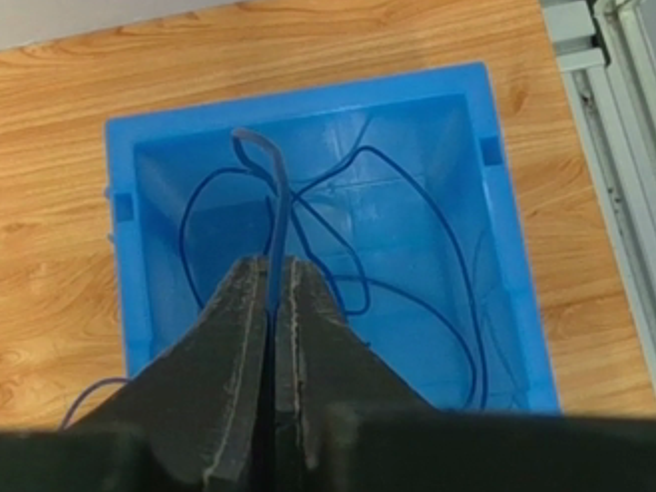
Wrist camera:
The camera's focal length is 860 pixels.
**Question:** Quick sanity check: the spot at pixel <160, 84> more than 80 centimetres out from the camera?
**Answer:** no

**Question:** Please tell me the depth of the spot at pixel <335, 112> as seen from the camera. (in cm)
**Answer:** 33.7 centimetres, roughly.

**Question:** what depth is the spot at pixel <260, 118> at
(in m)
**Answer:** Roughly 0.335 metres from the viewpoint.

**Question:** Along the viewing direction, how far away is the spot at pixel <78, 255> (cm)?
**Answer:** The camera is 44.0 centimetres from the spot at pixel <78, 255>.

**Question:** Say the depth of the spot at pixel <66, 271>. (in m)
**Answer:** 0.439 metres.

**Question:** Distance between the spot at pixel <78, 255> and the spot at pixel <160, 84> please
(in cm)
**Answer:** That's roughly 10.2 centimetres.

